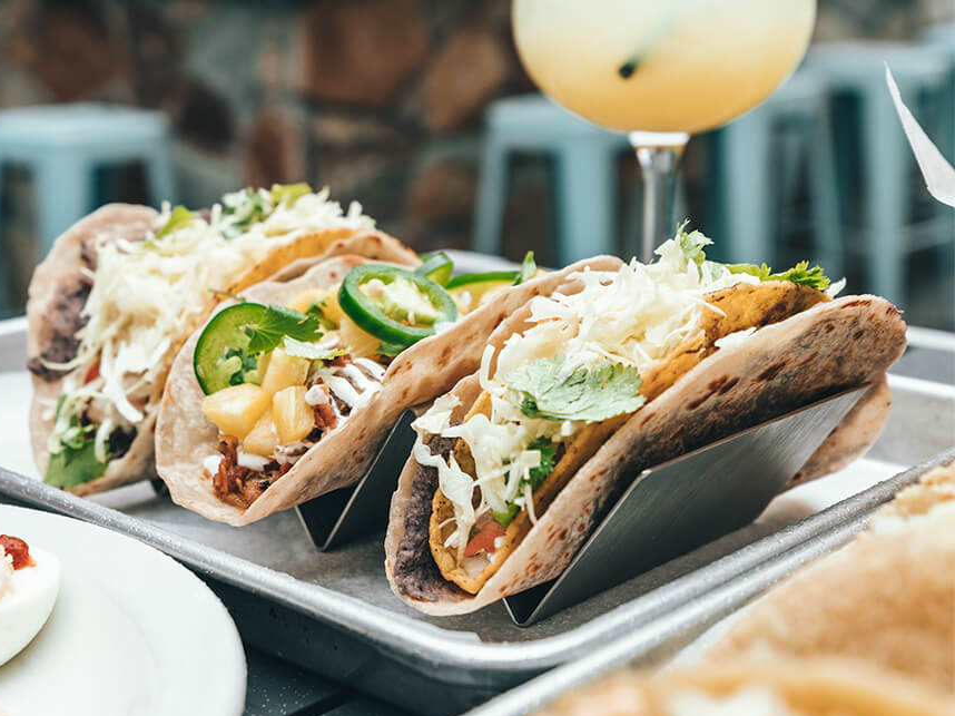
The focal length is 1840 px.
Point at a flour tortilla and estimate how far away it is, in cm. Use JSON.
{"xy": [669, 433], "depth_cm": 40.9}
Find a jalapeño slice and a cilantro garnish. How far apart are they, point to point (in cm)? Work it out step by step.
Jalapeño slice: pixel (393, 313), depth ≈ 48.0 cm
Cilantro garnish: pixel (576, 390), depth ≈ 40.7 cm
Difference across the image ≈ 4.6 cm
Depth difference = 48.0 − 40.7 = 7.3 cm
Total distance = √(difference across the image² + depth difference²) = √(4.6² + 7.3²) = 8.6 cm
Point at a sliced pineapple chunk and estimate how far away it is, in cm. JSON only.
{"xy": [236, 408], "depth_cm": 47.2}
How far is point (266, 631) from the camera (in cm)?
39.6
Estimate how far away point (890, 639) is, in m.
0.302
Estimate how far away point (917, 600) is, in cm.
30.3
